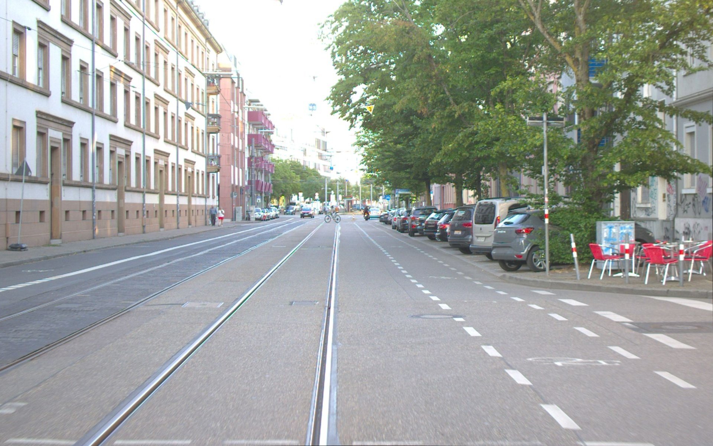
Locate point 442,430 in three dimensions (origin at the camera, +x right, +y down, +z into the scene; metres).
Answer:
(0.60, 1.42, 8.60)

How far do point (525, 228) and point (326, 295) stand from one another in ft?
30.9

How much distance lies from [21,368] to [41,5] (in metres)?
34.0

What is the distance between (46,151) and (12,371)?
34.1m

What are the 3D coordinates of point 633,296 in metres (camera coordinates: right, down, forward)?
(4.93, 1.36, 22.45)

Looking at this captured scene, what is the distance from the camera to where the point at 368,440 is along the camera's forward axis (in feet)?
27.2

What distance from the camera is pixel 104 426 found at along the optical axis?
8.89 m

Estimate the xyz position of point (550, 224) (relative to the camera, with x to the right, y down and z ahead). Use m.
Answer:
(4.64, 0.13, 30.00)

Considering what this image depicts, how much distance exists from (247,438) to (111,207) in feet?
164

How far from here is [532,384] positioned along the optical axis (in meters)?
10.7

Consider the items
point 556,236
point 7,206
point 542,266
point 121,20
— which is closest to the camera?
point 556,236

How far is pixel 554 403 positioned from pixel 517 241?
20600mm

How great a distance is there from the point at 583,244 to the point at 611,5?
5.91m

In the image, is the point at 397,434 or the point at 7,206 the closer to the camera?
the point at 397,434

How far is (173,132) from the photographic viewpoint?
253 ft

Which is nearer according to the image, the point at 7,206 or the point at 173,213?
the point at 7,206

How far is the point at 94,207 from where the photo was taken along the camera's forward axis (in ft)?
174

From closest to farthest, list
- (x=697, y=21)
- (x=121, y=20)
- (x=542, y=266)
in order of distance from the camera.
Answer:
(x=697, y=21) → (x=542, y=266) → (x=121, y=20)

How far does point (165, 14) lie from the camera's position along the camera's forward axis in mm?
73475

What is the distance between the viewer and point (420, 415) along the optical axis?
9141 mm

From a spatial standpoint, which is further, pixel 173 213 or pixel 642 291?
pixel 173 213

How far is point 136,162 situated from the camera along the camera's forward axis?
208 feet

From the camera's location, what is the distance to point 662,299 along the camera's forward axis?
21124mm
